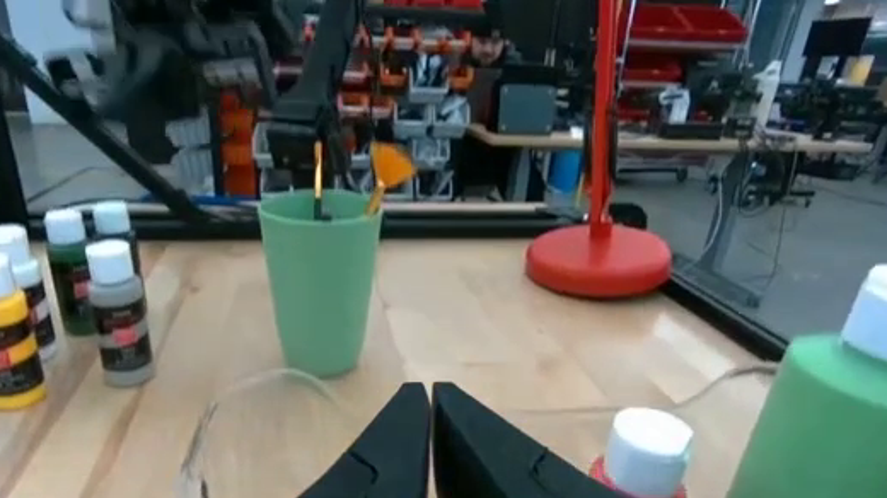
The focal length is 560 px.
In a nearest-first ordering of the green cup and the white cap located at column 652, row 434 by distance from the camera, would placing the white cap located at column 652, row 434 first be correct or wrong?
correct
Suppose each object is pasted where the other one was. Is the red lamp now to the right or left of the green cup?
left
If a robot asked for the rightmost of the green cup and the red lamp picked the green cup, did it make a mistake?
yes
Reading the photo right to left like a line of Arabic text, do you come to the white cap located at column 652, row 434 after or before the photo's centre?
before
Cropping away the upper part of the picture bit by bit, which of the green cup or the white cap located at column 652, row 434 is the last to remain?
the white cap
